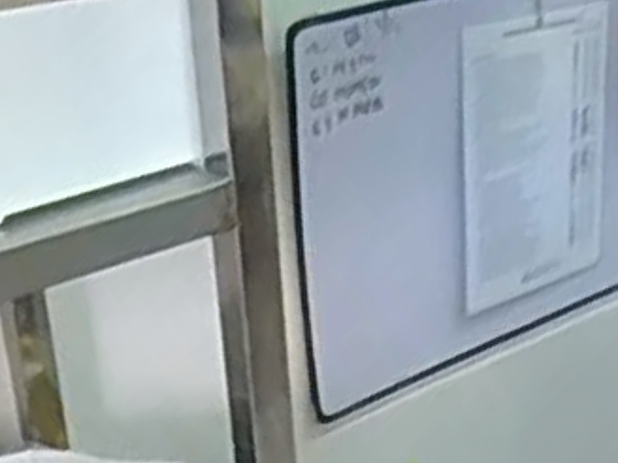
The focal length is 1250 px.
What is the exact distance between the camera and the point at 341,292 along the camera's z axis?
112.6cm

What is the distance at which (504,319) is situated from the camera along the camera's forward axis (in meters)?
1.270

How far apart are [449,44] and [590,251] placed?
0.327m

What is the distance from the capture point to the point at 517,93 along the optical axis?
3.890 feet

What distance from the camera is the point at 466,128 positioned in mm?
1169

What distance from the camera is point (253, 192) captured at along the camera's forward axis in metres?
0.625

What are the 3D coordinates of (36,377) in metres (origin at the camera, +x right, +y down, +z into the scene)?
(-0.192, 0.105, 0.919)

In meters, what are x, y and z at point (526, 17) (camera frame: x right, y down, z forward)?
(0.204, -0.200, 1.159)

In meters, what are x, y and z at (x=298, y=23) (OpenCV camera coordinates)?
(-0.007, -0.166, 1.013)

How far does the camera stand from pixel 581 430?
143.1 cm

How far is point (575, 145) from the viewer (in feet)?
4.119

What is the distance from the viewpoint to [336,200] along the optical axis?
1.098 meters

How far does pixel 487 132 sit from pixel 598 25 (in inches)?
6.34

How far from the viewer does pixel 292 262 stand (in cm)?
109.9
